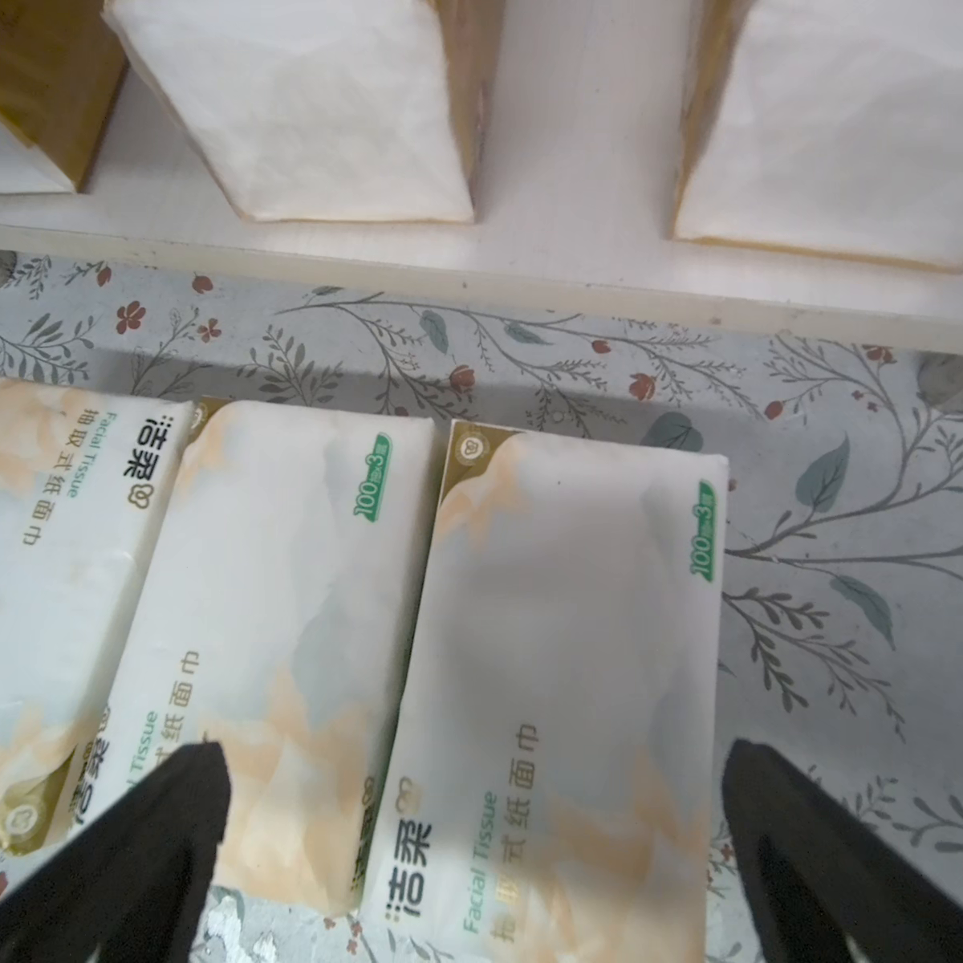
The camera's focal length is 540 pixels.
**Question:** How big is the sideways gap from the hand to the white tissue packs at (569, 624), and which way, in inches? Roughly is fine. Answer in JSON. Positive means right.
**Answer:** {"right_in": 1}

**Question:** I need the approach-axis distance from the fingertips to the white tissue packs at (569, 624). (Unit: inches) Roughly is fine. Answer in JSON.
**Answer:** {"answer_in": 2}

